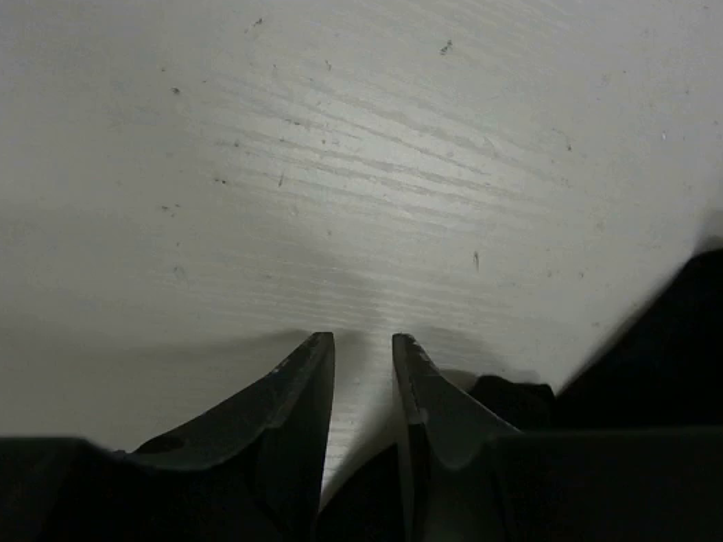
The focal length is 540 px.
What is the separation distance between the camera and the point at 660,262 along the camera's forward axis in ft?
0.65

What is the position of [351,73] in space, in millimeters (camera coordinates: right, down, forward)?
(-3, -55, 151)

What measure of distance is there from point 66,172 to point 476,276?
0.12 m

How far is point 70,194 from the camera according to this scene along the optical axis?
13.1cm

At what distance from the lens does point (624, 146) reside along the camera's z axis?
7.34 inches

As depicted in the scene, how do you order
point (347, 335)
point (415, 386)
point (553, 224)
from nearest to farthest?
point (415, 386)
point (347, 335)
point (553, 224)

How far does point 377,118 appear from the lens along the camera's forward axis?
155 mm

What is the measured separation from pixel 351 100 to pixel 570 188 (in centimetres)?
8.1

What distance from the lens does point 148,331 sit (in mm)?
140

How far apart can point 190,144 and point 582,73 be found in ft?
0.42

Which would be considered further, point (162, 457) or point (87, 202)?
point (87, 202)

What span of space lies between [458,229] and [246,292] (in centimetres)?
6.8

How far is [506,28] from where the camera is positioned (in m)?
0.17

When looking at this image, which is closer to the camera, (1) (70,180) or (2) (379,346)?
(1) (70,180)

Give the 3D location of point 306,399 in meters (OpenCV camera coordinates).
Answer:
(-0.011, 0.026, 0.108)

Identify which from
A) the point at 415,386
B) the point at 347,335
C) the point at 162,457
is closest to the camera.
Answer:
the point at 162,457

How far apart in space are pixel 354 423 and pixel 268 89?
0.10 meters

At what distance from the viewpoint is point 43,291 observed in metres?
0.13

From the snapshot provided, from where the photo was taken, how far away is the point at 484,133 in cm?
16.7

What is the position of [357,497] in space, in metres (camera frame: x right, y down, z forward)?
(-0.001, 0.070, 0.162)

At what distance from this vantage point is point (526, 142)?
0.566 ft

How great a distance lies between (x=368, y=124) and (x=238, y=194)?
0.138 feet
